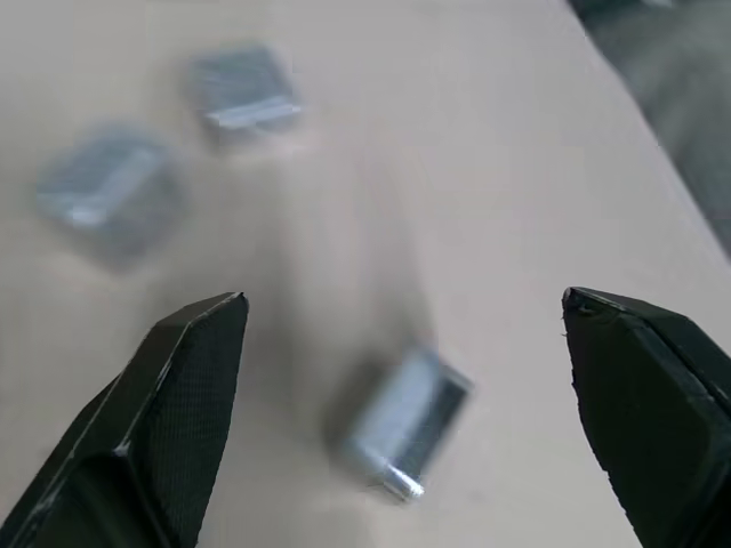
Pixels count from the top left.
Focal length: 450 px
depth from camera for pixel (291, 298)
7.0in

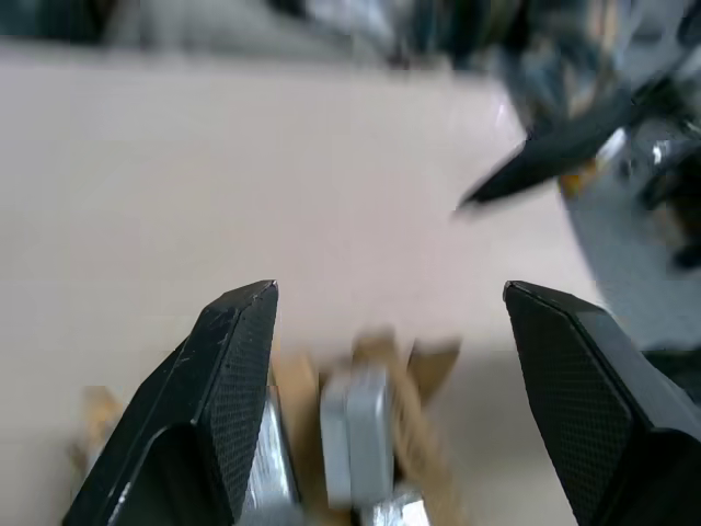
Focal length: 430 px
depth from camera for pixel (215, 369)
2.5in

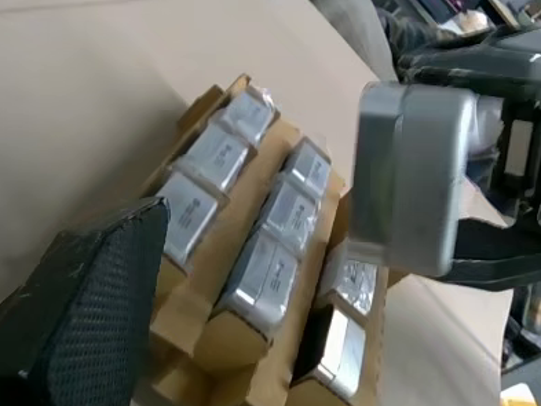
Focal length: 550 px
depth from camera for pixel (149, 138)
12.3in

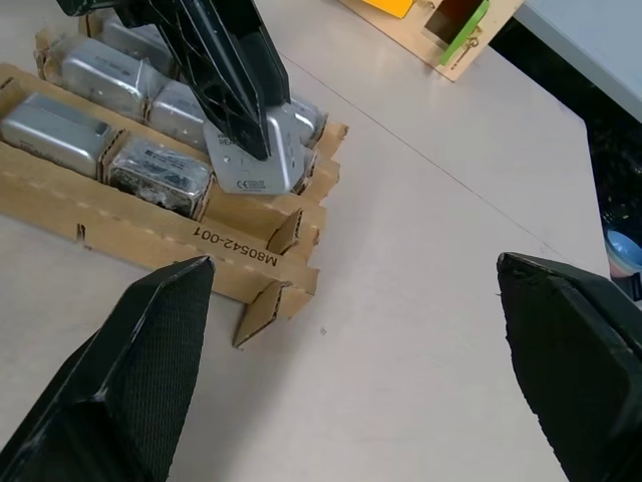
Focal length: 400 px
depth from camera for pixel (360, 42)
19.1in

